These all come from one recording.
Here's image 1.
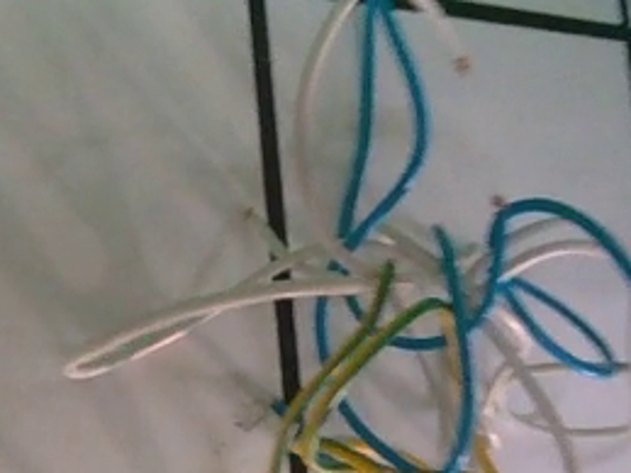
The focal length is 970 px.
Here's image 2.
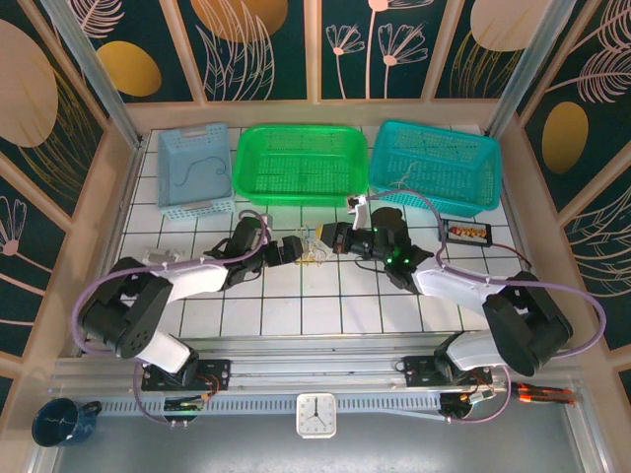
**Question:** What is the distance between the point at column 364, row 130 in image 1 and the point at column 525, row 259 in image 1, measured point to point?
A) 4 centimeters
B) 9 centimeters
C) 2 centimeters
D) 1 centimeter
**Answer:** A)

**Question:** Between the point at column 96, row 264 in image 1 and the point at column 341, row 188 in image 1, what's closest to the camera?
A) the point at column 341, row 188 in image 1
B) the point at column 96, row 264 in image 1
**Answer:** B)

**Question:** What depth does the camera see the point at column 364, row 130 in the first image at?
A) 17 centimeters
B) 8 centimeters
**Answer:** A)

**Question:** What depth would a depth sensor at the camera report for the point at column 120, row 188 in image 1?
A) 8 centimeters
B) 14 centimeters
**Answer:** B)

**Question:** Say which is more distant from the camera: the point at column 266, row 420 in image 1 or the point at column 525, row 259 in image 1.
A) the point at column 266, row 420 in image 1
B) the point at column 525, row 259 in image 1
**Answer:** B)

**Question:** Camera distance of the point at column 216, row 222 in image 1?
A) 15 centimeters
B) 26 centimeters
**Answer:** A)

